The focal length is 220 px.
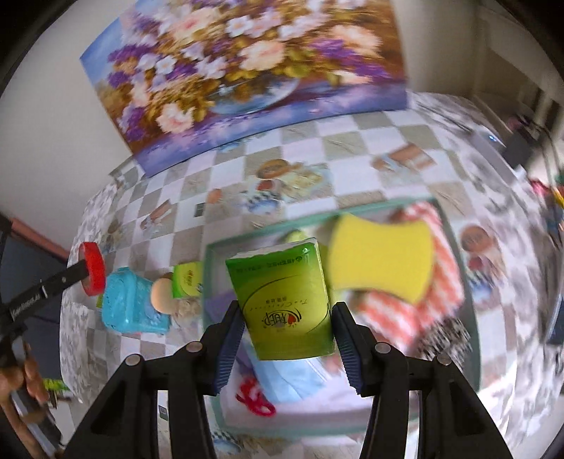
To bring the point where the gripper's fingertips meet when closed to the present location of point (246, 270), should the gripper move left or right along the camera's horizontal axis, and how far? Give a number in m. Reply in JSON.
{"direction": "left", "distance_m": 0.020}

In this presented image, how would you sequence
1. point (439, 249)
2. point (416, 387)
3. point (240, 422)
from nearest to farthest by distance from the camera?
point (416, 387)
point (439, 249)
point (240, 422)

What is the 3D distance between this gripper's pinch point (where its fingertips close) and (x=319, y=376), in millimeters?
108

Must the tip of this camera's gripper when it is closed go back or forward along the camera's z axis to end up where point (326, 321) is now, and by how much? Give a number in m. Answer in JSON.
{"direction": "back", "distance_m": 0.025}

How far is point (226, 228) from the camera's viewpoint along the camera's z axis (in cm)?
30.8

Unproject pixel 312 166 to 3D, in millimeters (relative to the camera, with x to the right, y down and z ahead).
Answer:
(39, -121, 303)

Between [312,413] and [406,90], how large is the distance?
51.4 centimetres

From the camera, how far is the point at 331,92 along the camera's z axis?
298 millimetres

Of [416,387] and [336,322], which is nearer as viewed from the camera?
[416,387]

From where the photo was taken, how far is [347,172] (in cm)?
28.3

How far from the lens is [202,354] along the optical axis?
0.073 metres

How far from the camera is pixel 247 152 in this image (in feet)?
1.166

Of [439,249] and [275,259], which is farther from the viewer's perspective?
[439,249]

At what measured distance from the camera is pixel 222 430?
0.196m

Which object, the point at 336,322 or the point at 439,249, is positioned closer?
the point at 336,322

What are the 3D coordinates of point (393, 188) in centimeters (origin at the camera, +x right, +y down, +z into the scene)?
(14.5, -8.1, 25.6)

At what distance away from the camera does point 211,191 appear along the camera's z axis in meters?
0.343

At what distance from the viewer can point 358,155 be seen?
0.947 feet

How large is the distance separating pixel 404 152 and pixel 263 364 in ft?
1.093

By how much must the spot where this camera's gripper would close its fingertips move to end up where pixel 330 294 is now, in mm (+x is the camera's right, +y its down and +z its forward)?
(45, 11, 89)

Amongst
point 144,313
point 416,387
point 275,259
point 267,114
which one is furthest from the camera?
point 267,114

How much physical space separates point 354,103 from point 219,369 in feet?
1.362

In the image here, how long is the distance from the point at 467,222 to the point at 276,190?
0.276 m

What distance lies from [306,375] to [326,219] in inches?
6.58

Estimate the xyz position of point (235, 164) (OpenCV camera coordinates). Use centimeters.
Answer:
(-8.8, -14.8, 35.2)

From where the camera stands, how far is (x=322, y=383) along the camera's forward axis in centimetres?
18.5

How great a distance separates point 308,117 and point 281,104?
56mm
